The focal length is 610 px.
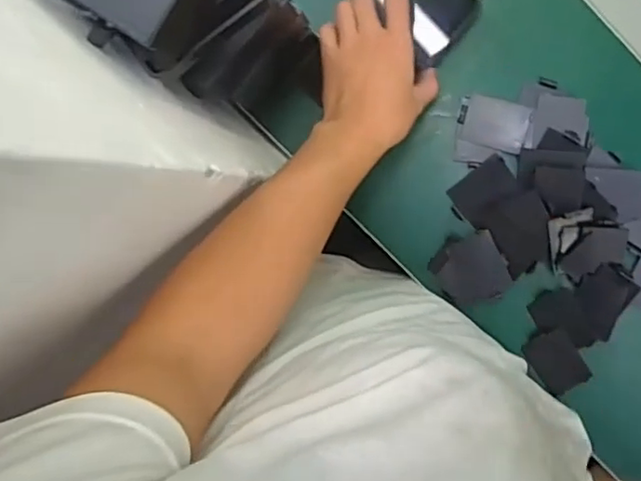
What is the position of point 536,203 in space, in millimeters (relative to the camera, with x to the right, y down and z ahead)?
(199, -34, 532)

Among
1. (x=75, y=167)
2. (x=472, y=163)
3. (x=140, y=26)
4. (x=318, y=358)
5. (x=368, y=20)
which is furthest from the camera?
(x=472, y=163)

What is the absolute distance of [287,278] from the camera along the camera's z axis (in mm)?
426

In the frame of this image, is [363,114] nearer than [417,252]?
Yes

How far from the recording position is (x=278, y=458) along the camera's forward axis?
1.031ft

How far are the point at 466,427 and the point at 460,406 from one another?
0.02 m

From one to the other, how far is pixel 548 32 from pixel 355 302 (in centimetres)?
30.6

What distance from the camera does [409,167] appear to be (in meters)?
0.58

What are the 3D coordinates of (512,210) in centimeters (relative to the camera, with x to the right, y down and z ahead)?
(18.0, -2.8, 54.5)

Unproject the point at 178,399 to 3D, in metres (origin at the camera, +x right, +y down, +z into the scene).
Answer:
(-0.074, 0.088, 0.358)

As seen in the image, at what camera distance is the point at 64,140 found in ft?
0.86

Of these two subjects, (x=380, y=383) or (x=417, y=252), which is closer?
(x=380, y=383)

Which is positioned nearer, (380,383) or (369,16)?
(380,383)

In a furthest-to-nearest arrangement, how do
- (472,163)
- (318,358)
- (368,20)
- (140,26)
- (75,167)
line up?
(472,163)
(368,20)
(318,358)
(140,26)
(75,167)

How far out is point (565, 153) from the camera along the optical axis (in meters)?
0.53

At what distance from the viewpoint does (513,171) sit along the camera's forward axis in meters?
0.55

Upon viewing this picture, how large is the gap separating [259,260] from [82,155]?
0.17 metres

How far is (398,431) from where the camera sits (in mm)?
347

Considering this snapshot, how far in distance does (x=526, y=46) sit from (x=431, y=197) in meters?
0.17

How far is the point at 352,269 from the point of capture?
61.1 cm

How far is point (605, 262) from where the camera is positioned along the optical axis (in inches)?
21.22

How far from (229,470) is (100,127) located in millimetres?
167

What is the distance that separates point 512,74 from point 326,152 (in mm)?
217
